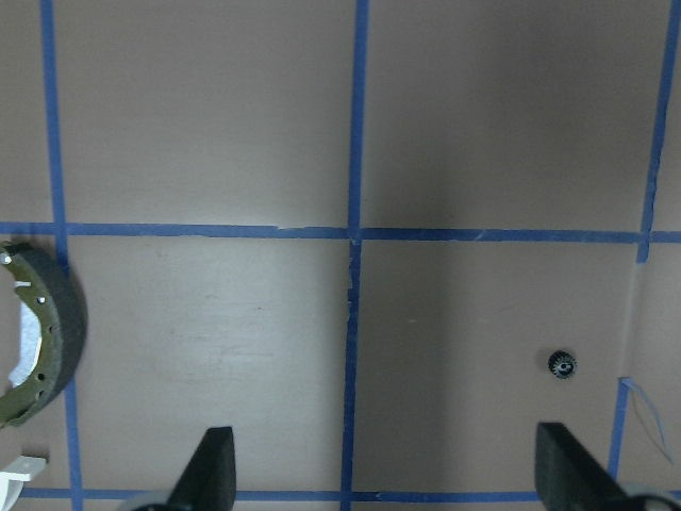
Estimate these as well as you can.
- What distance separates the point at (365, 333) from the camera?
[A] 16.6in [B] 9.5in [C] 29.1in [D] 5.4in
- [A]
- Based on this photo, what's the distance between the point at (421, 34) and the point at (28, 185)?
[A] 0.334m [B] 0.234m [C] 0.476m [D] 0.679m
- [A]
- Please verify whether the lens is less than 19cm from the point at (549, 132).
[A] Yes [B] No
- [B]
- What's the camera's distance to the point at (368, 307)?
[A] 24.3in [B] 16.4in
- [B]
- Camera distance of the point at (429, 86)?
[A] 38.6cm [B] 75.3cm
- [A]
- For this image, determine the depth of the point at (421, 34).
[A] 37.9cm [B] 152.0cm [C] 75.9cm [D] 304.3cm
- [A]
